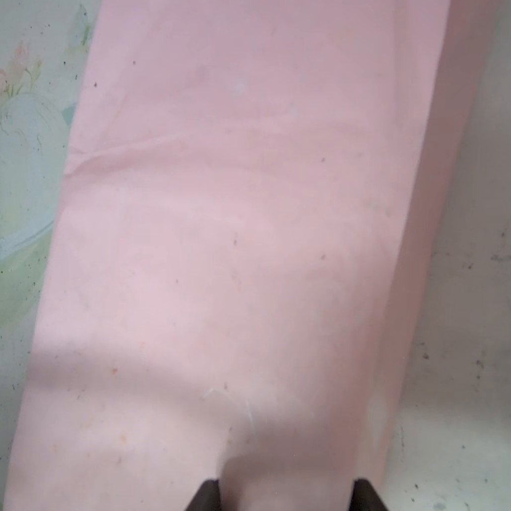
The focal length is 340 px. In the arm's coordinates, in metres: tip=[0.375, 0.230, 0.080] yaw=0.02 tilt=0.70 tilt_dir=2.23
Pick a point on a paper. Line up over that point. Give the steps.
Paper: at (230, 223)
Spot straight below the gripper: (281, 499)
Offset right in the picture ≈ -0.010 m
Offset up in the picture ≈ 0.072 m
Picture right, in the arm's axes = (cos(yaw), sin(yaw)) = (cos(0.02), sin(0.02)) = (1.000, 0.020)
Picture up, in the arm's axes = (-sin(yaw), cos(yaw)) = (-0.020, 1.000)
Move = offset right × picture right + offset up × picture up = -0.010 × (1.000, 0.020) + 0.072 × (-0.020, 1.000) = (-0.011, 0.072) m
New position = tip + move = (0.375, 0.230) + (-0.011, 0.072) = (0.364, 0.302) m
Distance to move = √((-0.011)² + 0.072²) = 0.073 m
Already lined up (within 0.02 m)? 0.073 ≥ 0.02, so no
